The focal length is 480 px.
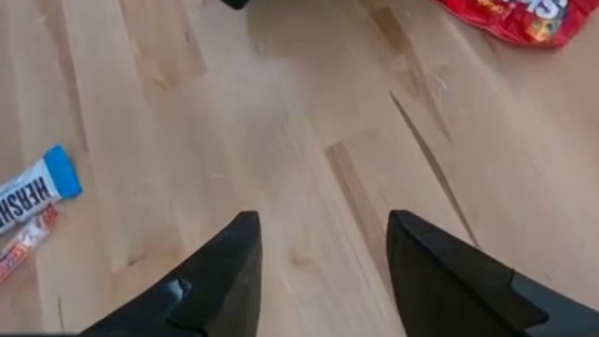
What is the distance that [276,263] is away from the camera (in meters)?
0.23

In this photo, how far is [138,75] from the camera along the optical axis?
11.80 inches

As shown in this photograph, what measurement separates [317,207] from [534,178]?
0.10 metres

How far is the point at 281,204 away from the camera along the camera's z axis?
0.24m

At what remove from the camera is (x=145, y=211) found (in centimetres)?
26.5

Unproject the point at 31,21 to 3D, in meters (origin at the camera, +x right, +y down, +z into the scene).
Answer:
(-0.198, -0.108, 0.346)

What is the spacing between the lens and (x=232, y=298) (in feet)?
0.23

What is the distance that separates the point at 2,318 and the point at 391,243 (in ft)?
0.84

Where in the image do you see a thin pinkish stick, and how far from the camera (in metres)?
(3, 261), 0.266 metres

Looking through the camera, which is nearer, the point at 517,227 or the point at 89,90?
the point at 517,227

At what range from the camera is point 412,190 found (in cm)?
23.0

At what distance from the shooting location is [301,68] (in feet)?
0.88

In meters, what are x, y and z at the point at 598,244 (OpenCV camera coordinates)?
(0.124, 0.031, 0.201)

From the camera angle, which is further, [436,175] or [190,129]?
[190,129]

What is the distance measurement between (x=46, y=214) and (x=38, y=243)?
16 millimetres

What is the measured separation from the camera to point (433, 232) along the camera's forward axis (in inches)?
3.70

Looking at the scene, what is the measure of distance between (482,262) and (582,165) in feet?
0.54

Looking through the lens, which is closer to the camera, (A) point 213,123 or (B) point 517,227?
(B) point 517,227
